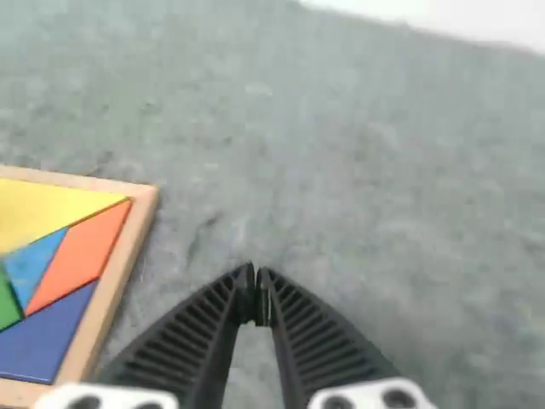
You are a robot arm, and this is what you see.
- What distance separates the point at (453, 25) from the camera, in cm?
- 37.0 cm or so.
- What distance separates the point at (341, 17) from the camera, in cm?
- 37.6 cm or so.
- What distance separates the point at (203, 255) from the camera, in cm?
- 20.6 cm or so.
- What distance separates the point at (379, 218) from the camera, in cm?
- 22.9 cm or so.
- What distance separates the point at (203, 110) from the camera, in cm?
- 27.4 cm or so.
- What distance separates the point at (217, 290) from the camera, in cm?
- 11.4 cm or so.
